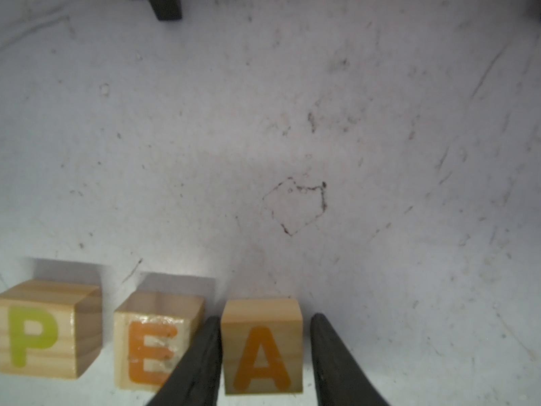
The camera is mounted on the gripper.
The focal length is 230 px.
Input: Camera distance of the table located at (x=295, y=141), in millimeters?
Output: About 88 millimeters from the camera.
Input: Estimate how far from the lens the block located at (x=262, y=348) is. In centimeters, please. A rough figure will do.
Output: 8 centimeters.
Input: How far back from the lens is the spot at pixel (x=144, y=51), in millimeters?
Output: About 82 millimeters from the camera.
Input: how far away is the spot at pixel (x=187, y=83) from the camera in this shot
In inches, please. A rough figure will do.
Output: The camera is 3 inches from the spot at pixel (x=187, y=83).
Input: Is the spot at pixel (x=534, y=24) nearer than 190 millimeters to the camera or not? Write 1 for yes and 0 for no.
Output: 1
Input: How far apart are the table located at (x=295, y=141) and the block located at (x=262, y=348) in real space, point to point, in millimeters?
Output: Close to 74 millimeters.
